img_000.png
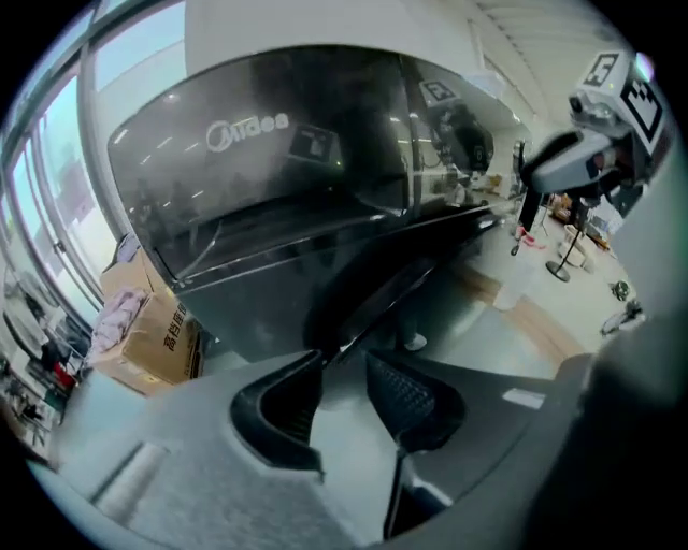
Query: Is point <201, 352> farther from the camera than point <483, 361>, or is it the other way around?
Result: point <201, 352>
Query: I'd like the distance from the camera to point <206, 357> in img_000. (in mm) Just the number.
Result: 727
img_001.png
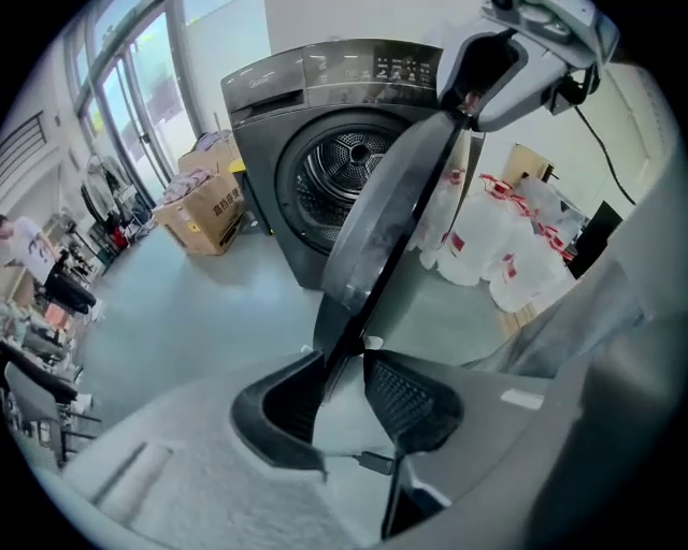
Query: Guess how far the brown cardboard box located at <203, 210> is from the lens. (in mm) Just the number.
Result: 805
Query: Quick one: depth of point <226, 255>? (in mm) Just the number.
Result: 1016
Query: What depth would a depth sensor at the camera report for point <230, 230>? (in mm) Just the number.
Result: 1067
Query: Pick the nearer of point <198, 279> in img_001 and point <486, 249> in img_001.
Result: point <486, 249> in img_001
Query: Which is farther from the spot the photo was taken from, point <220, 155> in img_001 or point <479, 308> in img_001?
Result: point <220, 155> in img_001
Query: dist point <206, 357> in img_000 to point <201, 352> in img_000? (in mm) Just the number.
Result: 41
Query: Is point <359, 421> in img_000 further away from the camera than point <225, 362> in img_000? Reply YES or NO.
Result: NO
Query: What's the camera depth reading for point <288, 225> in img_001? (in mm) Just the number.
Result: 503
